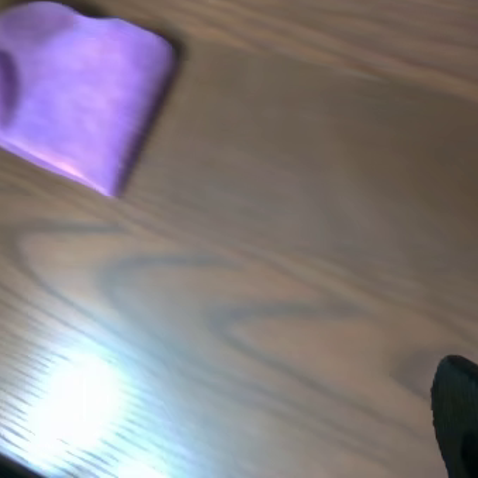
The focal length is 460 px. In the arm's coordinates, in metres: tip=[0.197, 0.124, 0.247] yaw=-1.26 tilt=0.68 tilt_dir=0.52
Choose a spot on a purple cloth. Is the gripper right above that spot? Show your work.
Purple cloth: pixel (62, 83)
Where the gripper would land: (261, 347)
Offset right in the picture ≈ -0.158 m
Offset up in the picture ≈ 0.209 m
Picture right, in the arm's axes = (cos(yaw), sin(yaw)) = (cos(-1.26), sin(-1.26)) = (0.306, -0.952)
Picture up, in the arm's axes = (-sin(yaw), cos(yaw)) = (0.952, 0.306)
Move = offset right × picture right + offset up × picture up = -0.158 × (0.306, -0.952) + 0.209 × (0.952, 0.306) = (0.151, 0.214) m
New position = tip + move = (0.197, 0.124) + (0.151, 0.214) = (0.348, 0.338) m
Distance to move = √(0.151² + 0.214²) = 0.262 m
Lined up (within 0.02 m)? 0.262 ≥ 0.02, so no
